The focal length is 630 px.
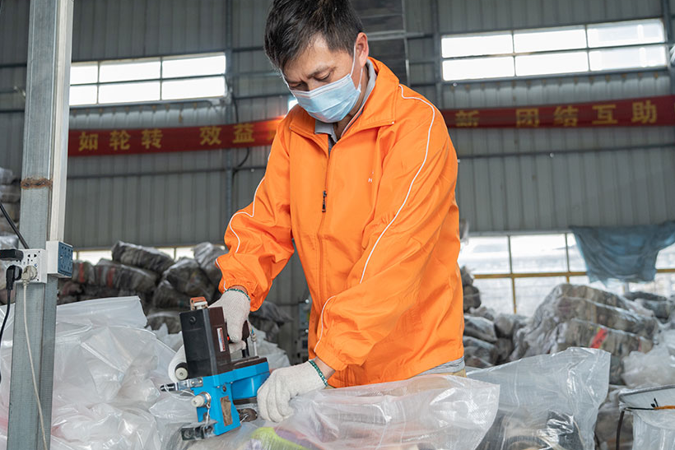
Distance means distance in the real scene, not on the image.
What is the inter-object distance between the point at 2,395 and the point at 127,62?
978 cm

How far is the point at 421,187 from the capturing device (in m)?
1.44

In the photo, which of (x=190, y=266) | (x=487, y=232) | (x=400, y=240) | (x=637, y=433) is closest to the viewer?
(x=400, y=240)

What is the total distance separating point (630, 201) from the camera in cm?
961

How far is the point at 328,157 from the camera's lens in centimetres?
162

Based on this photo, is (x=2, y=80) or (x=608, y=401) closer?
(x=608, y=401)

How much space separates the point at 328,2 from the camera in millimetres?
1473

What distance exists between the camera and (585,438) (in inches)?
58.4

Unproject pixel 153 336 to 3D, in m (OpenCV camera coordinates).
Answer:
(-0.67, 0.41, 2.32)

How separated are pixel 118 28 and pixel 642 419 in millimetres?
10708

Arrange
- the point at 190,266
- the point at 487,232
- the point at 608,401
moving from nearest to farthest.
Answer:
the point at 608,401 → the point at 190,266 → the point at 487,232

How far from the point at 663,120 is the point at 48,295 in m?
9.50

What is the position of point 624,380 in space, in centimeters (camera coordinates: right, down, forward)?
(217, 118, 480)

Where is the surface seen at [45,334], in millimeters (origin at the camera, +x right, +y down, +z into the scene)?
(-762, 286, 1654)

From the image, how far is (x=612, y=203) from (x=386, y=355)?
358 inches

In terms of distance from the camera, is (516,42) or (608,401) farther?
(516,42)

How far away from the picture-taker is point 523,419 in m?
1.45

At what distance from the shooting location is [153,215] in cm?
1020

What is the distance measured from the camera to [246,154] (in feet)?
33.3

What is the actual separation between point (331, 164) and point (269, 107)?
9059mm

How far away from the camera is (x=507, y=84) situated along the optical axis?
1005cm

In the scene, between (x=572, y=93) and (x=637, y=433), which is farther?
(x=572, y=93)

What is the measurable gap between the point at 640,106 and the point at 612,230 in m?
1.87
